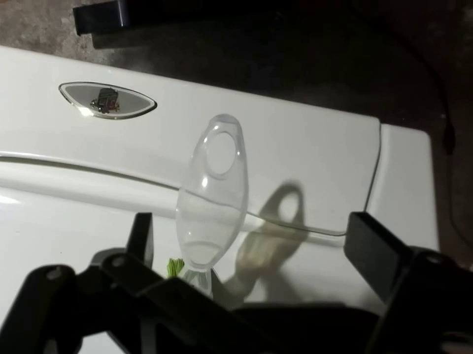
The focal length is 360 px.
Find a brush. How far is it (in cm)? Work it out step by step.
Location: (212, 218)
Edge pixels: (179, 191), (245, 215)
Size in the image = sqrt((245 - 179)^2 + (215 - 191)^2) = 70 px
Actual size ≈ 6.5 cm
Distance from the camera = focal length * actual size / size in the image = 360 * 6.5 / 70 = 33.4 cm
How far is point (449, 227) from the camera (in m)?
1.260
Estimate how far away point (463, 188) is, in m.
1.246
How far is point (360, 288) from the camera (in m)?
0.335
